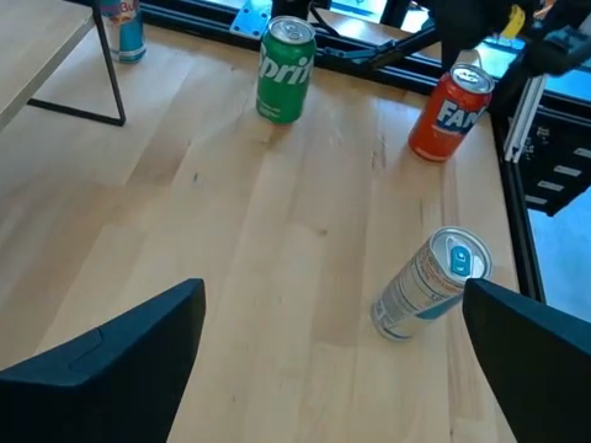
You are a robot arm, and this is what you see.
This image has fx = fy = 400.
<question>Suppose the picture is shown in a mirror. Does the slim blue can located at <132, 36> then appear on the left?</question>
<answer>no</answer>
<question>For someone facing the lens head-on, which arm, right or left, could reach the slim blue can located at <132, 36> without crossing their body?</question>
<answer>right</answer>
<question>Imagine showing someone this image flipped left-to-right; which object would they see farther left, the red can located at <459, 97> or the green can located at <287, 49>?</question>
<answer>the red can</answer>
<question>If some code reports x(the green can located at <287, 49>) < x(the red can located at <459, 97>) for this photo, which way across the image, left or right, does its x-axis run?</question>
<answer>right</answer>
